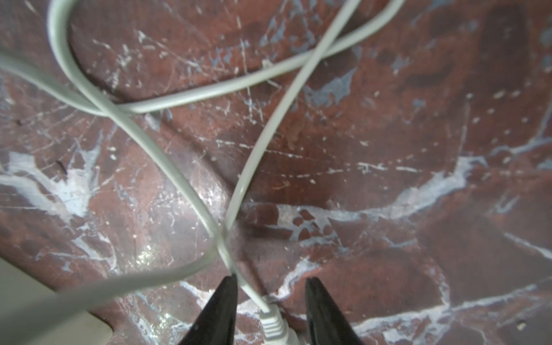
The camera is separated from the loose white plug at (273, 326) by 12 cm.
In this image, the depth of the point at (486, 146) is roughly 8 cm.
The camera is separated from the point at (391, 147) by 8 cm.
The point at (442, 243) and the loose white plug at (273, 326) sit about 10 cm from each other.
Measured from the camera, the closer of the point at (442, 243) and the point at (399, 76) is the point at (399, 76).
